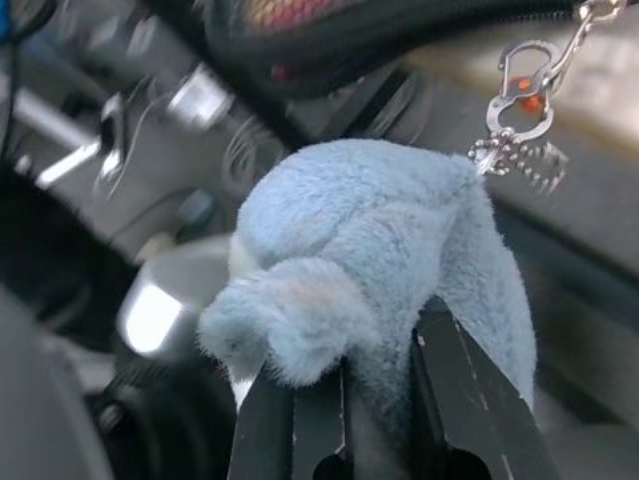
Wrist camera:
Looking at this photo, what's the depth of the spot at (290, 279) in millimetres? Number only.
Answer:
69
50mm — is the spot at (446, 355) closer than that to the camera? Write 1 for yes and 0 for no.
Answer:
0
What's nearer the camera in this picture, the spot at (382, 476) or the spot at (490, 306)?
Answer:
spot at (382, 476)
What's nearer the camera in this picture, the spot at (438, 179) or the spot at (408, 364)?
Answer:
spot at (408, 364)
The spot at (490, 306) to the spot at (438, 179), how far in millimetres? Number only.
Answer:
26
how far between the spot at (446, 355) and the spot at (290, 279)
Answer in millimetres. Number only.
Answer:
24
